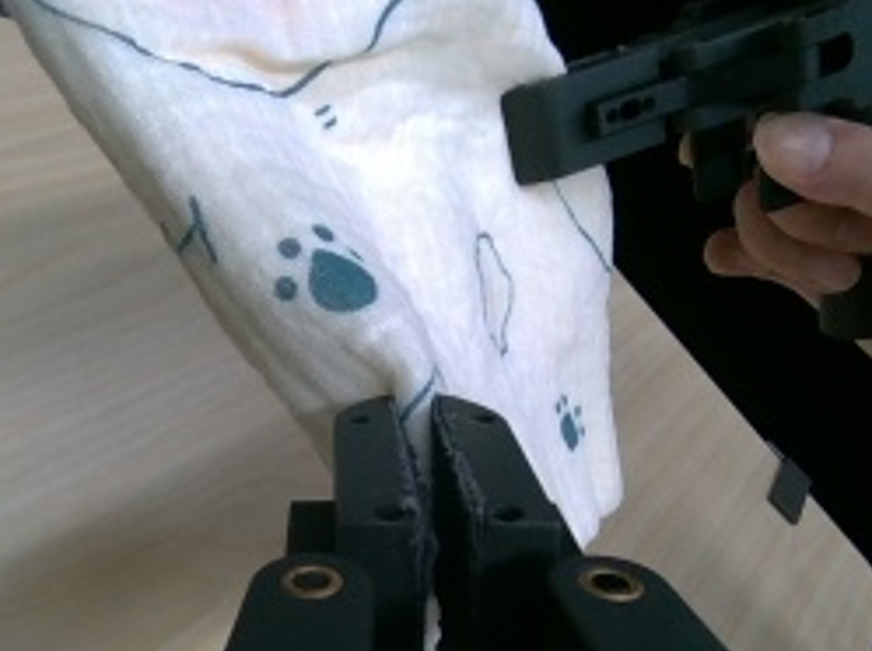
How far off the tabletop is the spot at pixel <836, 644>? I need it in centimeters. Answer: It's 0.0 cm up.
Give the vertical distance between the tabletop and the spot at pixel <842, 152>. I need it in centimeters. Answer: Its height is 18.3 cm.
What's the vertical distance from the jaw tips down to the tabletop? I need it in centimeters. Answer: The drop is 15.4 cm.
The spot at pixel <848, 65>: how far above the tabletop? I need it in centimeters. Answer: It's 19.7 cm up.
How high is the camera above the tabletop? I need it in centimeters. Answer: It's 23.9 cm up.
